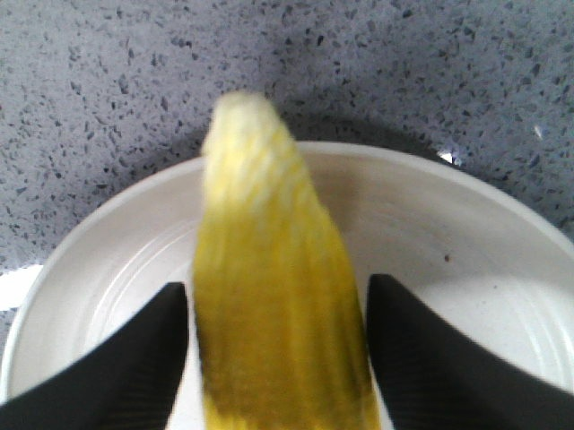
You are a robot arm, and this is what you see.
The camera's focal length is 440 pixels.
For the corn to reach the cream plate located at (419, 221), which vertical direction in the image does it need to move? up
If the corn stays put, which way does the cream plate located at (419, 221) go to reach it, right or left? left
